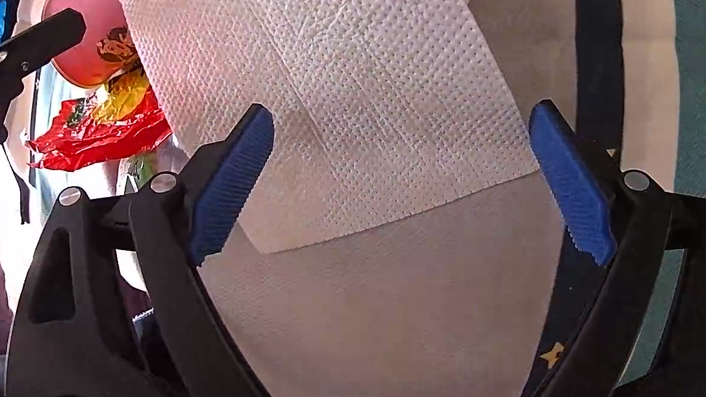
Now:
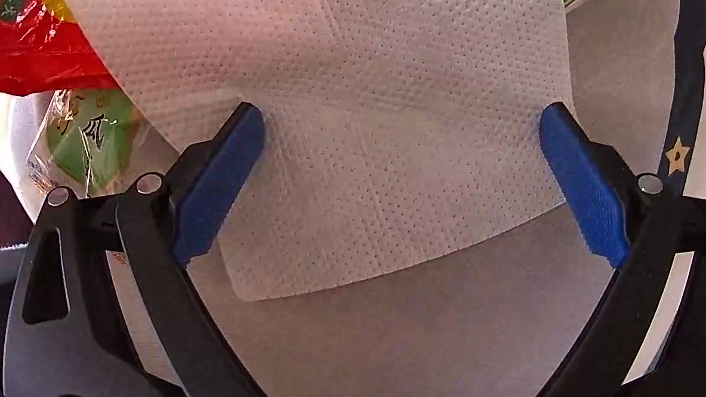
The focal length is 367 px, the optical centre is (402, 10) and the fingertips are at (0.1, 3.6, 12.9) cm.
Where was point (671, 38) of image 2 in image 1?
[572, 39]
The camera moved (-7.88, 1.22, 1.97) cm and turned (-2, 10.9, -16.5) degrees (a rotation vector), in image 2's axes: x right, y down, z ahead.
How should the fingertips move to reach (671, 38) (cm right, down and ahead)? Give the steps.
Match in image 1: (572, 39)
Lens distortion: too large to triangulate
Depth by eye ≈ 12.4 cm
Right of the camera ≈ 11.4 cm
Down from the camera ≈ 1.2 cm
Offset = (right, down, depth) - fingertips = (11.4, 1.2, 12.4) - (0.1, 3.6, 12.9) = (11.3, -2.4, -0.5) cm
Would closing now pinch that exact spot? no
